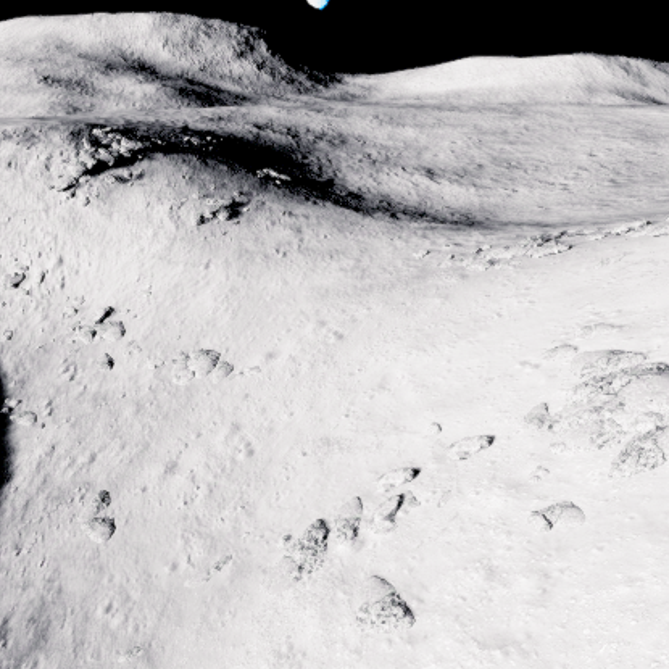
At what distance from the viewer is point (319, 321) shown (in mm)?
28614

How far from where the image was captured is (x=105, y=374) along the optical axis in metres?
30.1

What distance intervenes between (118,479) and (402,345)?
545 inches

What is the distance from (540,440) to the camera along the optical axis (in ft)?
44.7

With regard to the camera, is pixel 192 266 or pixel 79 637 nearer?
pixel 79 637

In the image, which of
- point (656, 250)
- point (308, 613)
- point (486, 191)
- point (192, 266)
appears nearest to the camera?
point (308, 613)

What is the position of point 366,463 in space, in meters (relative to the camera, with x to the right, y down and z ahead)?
(1.00, 4.25, 16.80)

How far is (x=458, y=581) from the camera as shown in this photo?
35.7ft

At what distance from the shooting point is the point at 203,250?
128 feet

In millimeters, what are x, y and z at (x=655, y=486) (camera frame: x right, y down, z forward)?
(6042, 2918, 10310)

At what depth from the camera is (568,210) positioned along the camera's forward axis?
46.2m

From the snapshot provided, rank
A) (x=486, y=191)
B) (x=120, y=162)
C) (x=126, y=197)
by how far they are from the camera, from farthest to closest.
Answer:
(x=486, y=191) > (x=120, y=162) > (x=126, y=197)

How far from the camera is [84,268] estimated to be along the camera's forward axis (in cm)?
3840

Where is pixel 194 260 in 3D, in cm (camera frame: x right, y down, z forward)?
(-1066, -551, 3834)

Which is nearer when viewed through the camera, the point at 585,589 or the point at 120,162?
the point at 585,589

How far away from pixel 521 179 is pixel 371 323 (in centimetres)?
4221

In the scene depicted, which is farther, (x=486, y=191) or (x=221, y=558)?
(x=486, y=191)

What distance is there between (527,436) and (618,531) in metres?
4.27

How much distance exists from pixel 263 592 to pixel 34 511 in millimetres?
13263

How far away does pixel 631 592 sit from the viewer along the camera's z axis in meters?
8.72

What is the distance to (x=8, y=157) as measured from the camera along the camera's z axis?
44.9 meters

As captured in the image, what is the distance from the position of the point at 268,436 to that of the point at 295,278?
49.5 feet

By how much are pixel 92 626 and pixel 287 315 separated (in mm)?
19371
